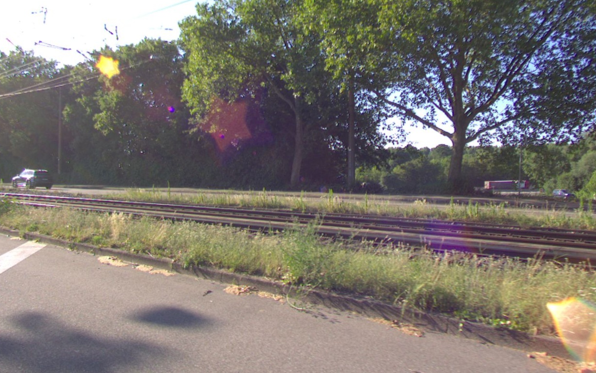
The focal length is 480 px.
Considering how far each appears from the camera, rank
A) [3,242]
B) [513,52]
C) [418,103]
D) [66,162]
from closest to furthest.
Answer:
[3,242] → [513,52] → [418,103] → [66,162]

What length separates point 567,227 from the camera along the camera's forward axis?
11211 mm

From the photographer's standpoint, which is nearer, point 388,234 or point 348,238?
point 348,238

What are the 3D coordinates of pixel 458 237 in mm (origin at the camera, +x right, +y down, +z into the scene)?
(3291, 996, 10165)

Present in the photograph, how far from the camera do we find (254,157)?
41.6m

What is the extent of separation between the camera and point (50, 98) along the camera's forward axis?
62576mm

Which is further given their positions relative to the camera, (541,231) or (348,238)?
(541,231)

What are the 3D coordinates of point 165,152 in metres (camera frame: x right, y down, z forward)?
(-12.46, -3.11, 44.38)

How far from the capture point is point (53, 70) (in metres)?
65.8

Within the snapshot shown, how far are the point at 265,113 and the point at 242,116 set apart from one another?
5.72ft

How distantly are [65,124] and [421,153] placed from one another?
3896 centimetres

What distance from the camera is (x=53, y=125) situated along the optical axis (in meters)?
57.4

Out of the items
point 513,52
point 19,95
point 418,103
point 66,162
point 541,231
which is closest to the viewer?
point 541,231

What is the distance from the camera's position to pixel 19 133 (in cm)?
6449

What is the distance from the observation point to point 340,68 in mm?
24167

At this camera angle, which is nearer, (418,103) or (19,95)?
(418,103)

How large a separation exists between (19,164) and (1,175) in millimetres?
6816

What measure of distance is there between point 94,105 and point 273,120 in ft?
86.7

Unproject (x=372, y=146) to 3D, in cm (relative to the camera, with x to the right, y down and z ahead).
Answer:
(655, -345, 4308)

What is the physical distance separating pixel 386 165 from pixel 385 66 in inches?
359

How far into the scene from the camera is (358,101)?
36.0 m

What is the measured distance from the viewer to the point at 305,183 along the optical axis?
35.4 meters

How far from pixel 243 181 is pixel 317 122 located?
789 centimetres
